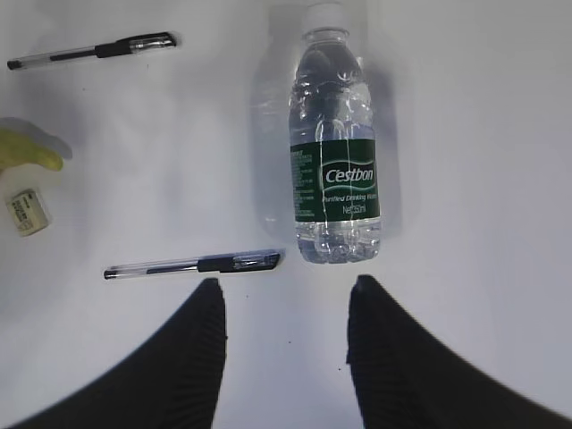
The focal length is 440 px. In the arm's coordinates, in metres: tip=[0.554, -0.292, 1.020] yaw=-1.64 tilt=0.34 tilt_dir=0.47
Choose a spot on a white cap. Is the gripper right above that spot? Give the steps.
White cap: pixel (323, 15)
Spot straight below the gripper: (324, 201)
Offset right in the image ≈ -0.005 m
Offset up in the image ≈ 0.123 m
Image right, in the arm's axes = (cos(yaw), sin(yaw)) = (cos(-1.64), sin(-1.64)) = (-0.069, -0.998)
Image up, in the arm's axes = (-sin(yaw), cos(yaw)) = (0.998, -0.069)
Move = offset right × image right + offset up × image up = -0.005 × (-0.069, -0.998) + 0.123 × (0.998, -0.069) = (0.123, -0.003) m
Goal = tip + move = (0.554, -0.292) + (0.123, -0.003) = (0.677, -0.295) m
Distance to move = √(0.123² + (-0.003)²) = 0.123 m
Lined up (within 0.02 m)? 0.123 ≥ 0.02, so no
